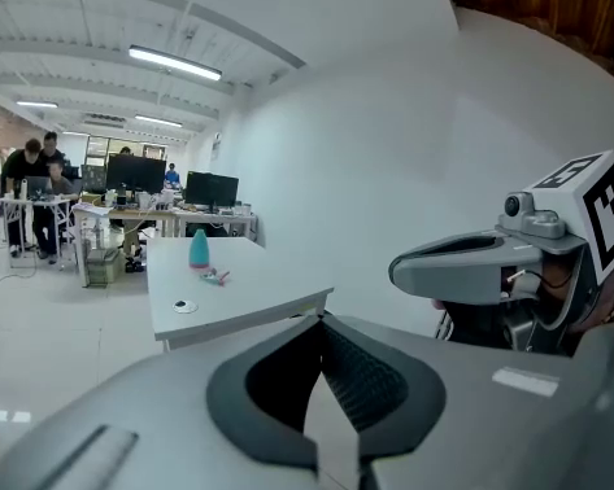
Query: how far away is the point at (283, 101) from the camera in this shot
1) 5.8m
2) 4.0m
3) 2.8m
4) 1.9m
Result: 4
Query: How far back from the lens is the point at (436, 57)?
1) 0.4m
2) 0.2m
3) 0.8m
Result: 3
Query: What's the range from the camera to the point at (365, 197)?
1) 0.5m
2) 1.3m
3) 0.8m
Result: 2
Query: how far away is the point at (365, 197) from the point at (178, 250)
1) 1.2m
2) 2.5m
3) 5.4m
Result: 1
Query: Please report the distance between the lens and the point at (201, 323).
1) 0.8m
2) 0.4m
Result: 2
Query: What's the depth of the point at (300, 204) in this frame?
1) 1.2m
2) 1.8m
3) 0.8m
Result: 2
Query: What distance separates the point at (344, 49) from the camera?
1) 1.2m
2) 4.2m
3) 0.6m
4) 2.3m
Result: 1
